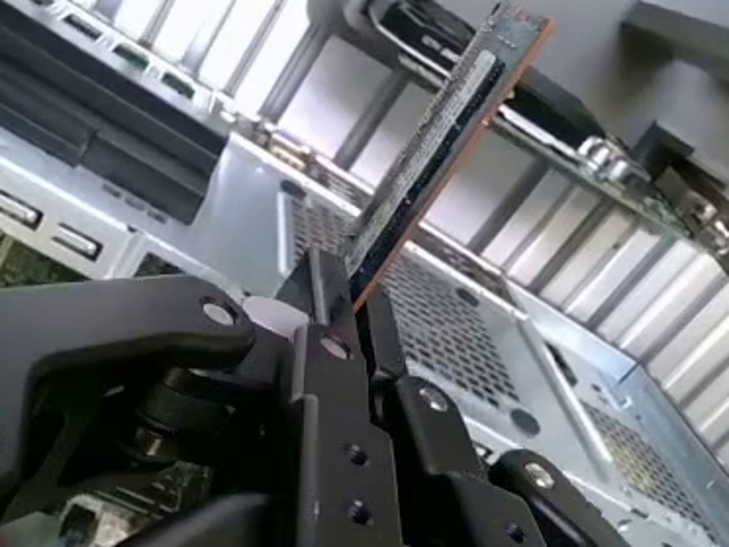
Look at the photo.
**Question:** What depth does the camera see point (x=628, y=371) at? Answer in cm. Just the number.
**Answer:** 40.9

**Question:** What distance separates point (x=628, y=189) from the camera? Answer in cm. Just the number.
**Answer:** 29.2

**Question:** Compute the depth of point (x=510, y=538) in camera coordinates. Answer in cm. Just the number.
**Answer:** 9.3

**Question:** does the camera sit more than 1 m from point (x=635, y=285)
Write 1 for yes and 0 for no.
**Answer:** 0

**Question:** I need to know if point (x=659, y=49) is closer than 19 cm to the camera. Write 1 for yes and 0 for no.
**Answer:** 0

